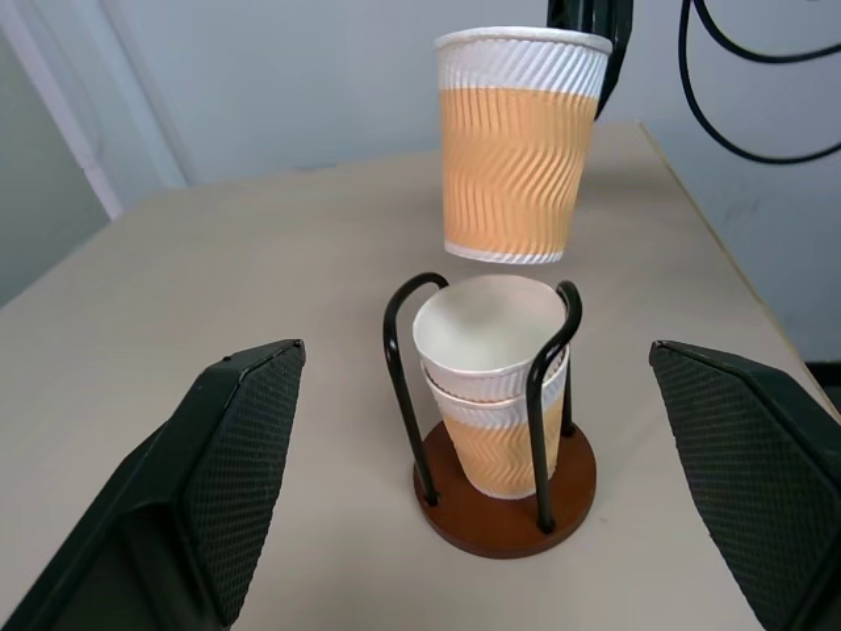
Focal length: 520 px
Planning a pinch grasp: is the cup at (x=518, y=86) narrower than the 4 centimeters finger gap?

nope

